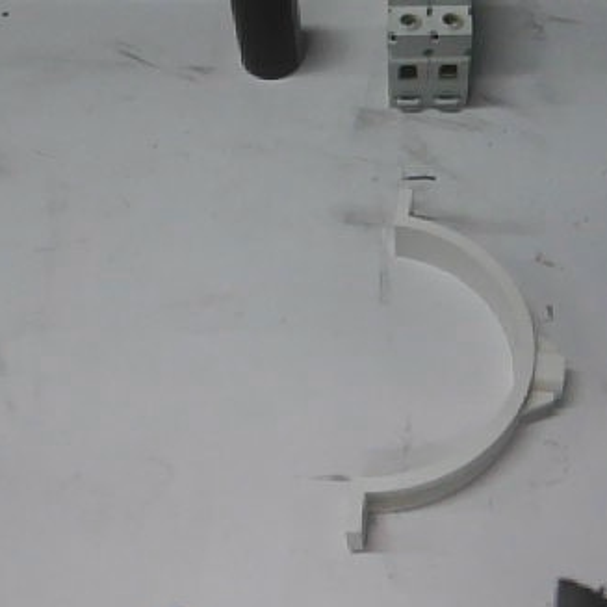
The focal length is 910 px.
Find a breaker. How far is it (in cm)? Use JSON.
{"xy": [431, 36], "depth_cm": 38.7}
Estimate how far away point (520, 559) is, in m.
0.326
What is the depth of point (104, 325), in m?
0.377
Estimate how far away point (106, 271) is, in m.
0.389
